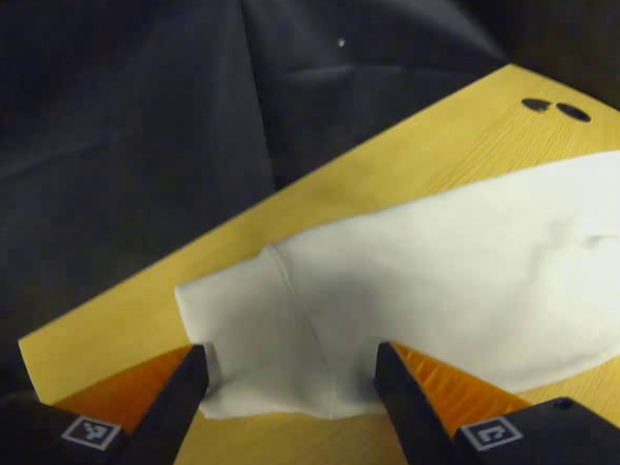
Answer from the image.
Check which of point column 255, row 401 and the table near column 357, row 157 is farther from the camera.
The table near column 357, row 157
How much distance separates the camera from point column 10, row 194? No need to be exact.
43cm
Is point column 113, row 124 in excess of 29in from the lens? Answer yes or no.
No
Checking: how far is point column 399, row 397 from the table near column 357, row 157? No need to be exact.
21cm
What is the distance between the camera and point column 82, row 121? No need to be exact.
43cm
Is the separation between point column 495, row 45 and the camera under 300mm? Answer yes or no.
No
